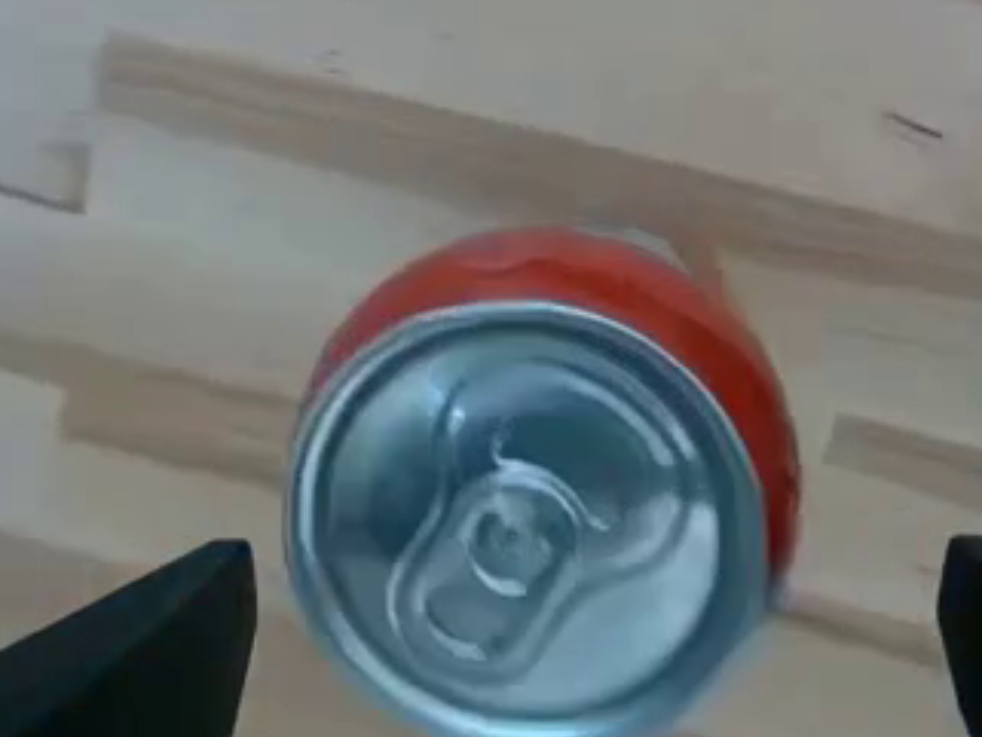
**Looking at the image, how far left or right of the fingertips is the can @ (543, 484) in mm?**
7 millimeters to the left, approximately.

